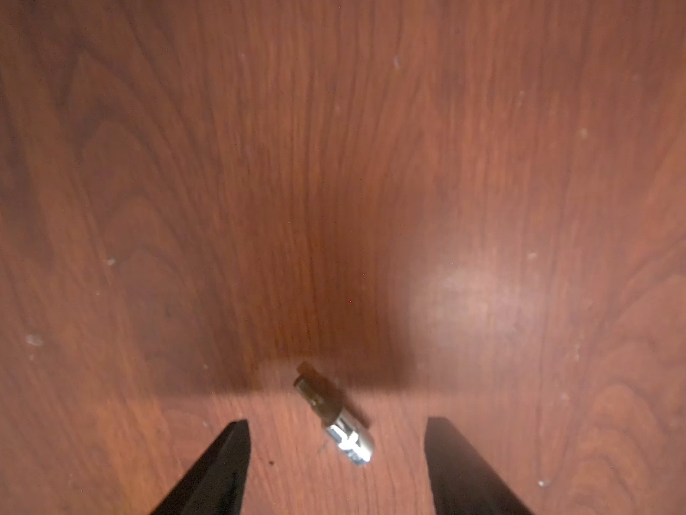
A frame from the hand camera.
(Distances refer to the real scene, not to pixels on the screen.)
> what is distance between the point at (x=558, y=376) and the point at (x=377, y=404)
7 centimeters.
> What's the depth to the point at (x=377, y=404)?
11 centimeters.
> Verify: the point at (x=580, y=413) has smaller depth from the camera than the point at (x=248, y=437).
No.
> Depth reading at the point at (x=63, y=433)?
12 centimeters.
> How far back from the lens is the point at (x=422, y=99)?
8 centimeters.
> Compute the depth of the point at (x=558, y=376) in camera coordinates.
11 centimeters.
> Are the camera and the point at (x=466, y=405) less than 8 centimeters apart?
No.
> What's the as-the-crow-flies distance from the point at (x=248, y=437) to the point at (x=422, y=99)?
11 centimeters.
